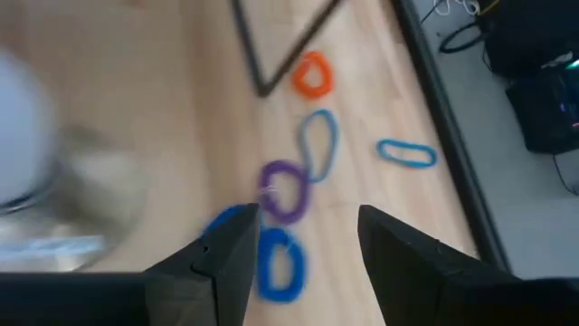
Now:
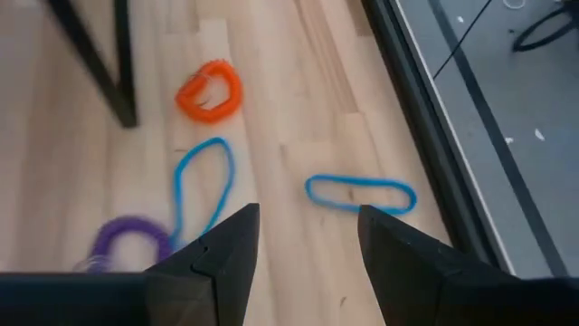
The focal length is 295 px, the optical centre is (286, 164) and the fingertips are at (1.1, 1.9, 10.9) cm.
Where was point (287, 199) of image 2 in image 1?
[367, 154]
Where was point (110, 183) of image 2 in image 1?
[258, 136]
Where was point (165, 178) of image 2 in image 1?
[292, 135]
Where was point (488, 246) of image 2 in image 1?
[482, 201]
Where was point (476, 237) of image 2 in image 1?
[475, 190]
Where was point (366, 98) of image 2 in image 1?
[403, 87]
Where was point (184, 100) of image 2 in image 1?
[296, 78]
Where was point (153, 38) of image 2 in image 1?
[263, 26]
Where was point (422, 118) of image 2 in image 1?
[440, 104]
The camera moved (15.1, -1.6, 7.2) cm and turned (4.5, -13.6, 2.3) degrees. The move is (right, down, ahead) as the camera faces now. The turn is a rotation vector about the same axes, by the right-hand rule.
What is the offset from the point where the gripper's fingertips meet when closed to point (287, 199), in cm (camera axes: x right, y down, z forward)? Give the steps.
Same point in image 1: (367, 154)
Lens distortion: small
Without the rotation = (367, 154) rotated by (-4.5, 13.6, -2.3) degrees = (449, 172)
Parallax in x = 449 − 287 = 162 px
Pixels from centre = 449 − 286 = 163 px
Depth = (focal length × move right − pixels from centre × move ahead) / parallax = (295 × 15.1 − 163 × 7.2) / 162 = (4454.5 − 1173.6) / 162 = 3280.9 / 162 = 20.3 cm
Right of the camera = (x − centre x) × depth / focal length = (287 − 286) × 20.3 / 295 = 0.1 cm
Down from the camera = (y − centre y) × depth / focal length = (199 − 164) × 20.3 / 295 = 2.4 cm
From the fingertips = (right, down, depth) − fingertips = (0.1, 2.4, 20.3) − (1.1, 1.9, 10.9) = (-1.0, 0.5, 9.4) cm
Would closing now pinch that exact spot? no
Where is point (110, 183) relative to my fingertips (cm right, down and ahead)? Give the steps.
Same point in image 1: (258, 136)
Lens distortion: small
Without the rotation = (258, 136) rotated by (-4.5, 13.6, -2.3) degrees = (328, 159)
Parallax in x = 328 − 110 = 218 px
Pixels from centre = 328 − 286 = 42 px
Depth = (focal length × move right − pixels from centre × move ahead) / parallax = (295 × 15.1 − 42 × 7.2) / 218 = (4454.5 − 302.4) / 218 = 4152.1 / 218 = 19.0 cm
Right of the camera ≈ -11.5 cm
Down from the camera ≈ 1.2 cm
From the fingertips = (right, down, depth) − fingertips = (-11.5, 1.2, 19.0) − (1.1, 1.9, 10.9) = (-12.6, -0.7, 8.1) cm
Would closing now pinch that exact spot? no
